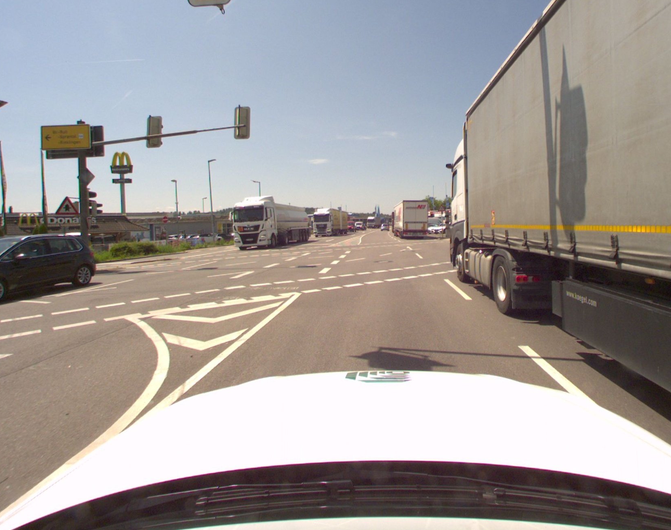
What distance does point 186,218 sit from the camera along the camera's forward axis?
210 ft

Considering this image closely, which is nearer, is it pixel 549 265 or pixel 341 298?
pixel 549 265

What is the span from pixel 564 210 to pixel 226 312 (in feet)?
18.6

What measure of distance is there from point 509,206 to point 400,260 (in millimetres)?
10409

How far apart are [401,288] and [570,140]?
18.8 feet

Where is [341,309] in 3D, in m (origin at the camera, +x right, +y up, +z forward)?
(0.14, -0.77, 7.19)

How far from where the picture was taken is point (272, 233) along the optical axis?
29.2 m

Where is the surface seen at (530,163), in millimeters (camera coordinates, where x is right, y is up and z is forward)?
(2589, 1313, 4873)

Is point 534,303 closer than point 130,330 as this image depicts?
Yes

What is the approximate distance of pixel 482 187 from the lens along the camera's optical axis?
7.22 m

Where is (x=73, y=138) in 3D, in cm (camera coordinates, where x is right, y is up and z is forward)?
(-1067, 520, 1684)

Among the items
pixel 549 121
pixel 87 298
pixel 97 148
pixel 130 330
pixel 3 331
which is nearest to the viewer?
pixel 549 121

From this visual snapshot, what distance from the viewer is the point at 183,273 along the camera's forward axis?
570 inches

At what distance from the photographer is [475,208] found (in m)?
7.89

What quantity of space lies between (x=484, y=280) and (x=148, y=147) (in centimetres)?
1507

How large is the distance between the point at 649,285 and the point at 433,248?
67.0ft

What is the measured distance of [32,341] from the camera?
6001mm

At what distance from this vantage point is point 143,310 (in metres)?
7.76

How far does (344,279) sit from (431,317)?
503 cm

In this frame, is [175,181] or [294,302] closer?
[294,302]

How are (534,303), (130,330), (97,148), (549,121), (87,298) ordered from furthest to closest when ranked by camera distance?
(97,148) > (87,298) > (130,330) > (534,303) > (549,121)

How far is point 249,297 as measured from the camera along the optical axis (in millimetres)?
8698

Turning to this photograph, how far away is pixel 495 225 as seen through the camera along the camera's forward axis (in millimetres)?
6426
